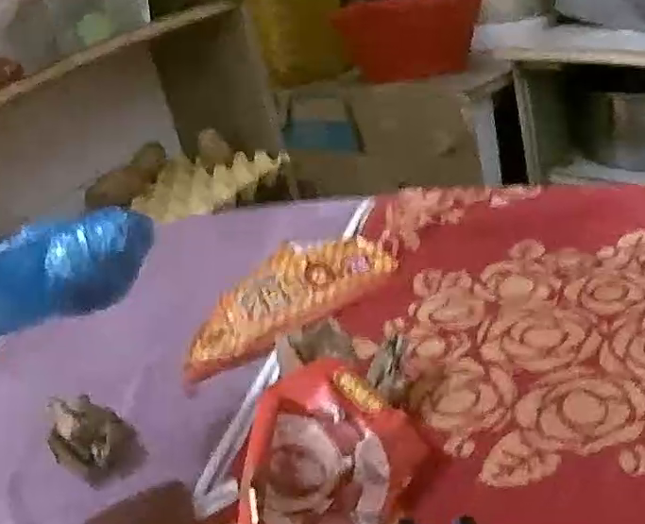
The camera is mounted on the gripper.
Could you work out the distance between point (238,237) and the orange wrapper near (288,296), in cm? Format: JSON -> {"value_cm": 15}
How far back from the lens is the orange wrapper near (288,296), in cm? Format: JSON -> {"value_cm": 35}
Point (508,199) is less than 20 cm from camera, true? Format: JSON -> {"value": false}
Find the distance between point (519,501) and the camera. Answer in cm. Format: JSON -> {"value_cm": 20}
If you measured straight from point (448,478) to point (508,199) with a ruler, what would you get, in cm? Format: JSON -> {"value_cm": 25}
